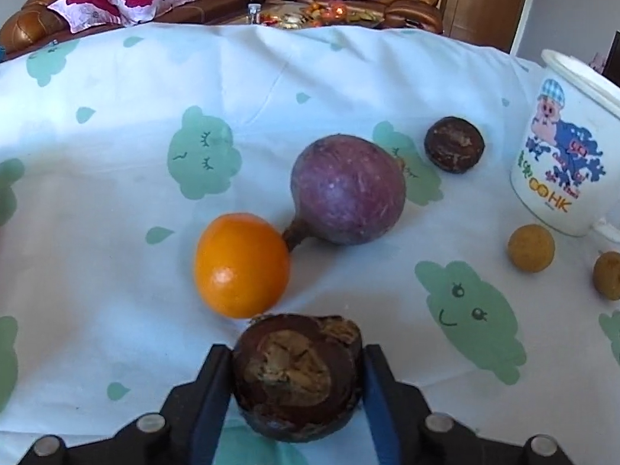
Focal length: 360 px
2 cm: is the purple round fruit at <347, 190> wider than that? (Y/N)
Y

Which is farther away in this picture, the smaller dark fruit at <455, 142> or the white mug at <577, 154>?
The smaller dark fruit

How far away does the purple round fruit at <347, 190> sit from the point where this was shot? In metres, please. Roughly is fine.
0.13 m

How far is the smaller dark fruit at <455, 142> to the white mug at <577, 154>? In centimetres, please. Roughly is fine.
8 cm

